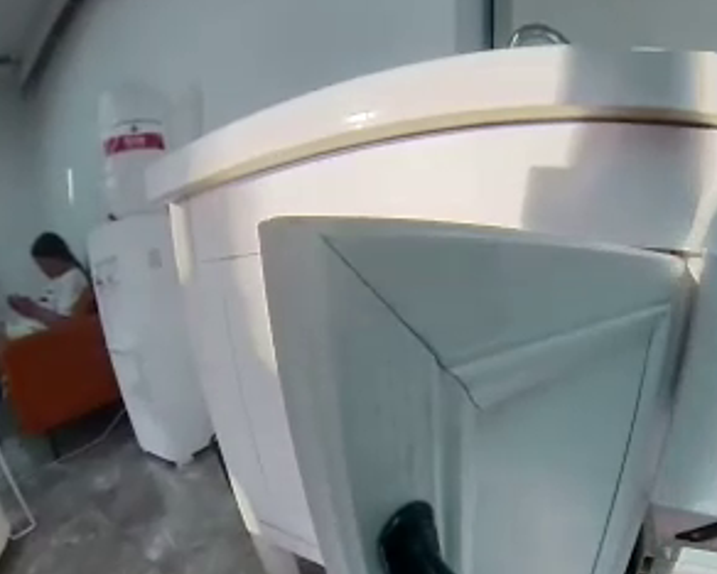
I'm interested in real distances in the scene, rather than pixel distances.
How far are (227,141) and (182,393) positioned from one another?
1072 millimetres

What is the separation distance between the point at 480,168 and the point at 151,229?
1.21 metres

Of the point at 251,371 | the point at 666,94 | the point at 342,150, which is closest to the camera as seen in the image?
the point at 666,94

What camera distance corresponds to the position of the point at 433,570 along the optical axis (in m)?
0.08

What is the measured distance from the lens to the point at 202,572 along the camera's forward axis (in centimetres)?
71.6

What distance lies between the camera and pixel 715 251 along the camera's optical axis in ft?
0.61

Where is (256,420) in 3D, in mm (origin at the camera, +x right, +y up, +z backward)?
(-157, -187, -537)

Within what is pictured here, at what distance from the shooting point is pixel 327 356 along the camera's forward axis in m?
0.08

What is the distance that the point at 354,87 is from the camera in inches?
13.03

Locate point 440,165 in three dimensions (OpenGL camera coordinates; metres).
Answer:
(0.064, 0.103, -0.314)

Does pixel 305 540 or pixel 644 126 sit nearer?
pixel 644 126

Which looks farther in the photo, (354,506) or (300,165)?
(300,165)

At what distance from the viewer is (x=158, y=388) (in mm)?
1207

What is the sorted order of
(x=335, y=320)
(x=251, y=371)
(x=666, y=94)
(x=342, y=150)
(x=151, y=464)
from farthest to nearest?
(x=151, y=464) > (x=251, y=371) > (x=342, y=150) > (x=666, y=94) > (x=335, y=320)

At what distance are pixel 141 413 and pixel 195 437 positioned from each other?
0.766ft

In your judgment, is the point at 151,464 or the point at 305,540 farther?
the point at 151,464

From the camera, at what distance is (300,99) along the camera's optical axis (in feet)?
1.21

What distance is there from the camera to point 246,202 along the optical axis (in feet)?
1.54

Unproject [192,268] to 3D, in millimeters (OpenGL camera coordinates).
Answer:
(-240, 34, -565)

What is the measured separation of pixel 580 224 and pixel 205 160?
0.42 metres

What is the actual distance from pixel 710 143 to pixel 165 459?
5.269 ft

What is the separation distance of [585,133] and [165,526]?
1.24 meters

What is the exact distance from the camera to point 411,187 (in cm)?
33.4
